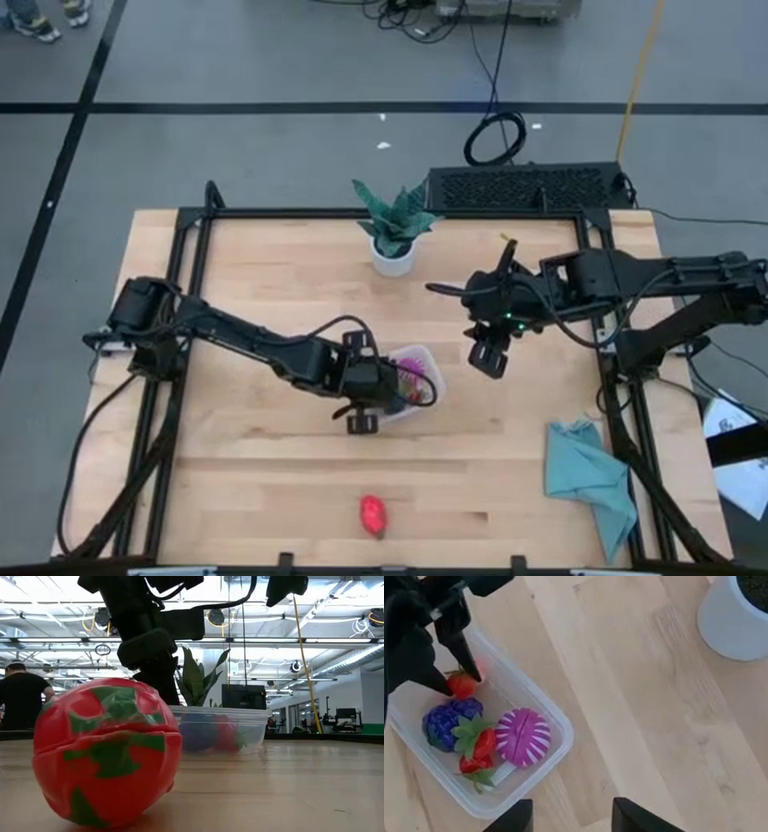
[request] to reach the white pot at x=762, y=601 the gripper should move how much each direction in its frame
(in centimetres) Positive means left and up and forward.
[reply] (-18.4, 7.4, 23.2)
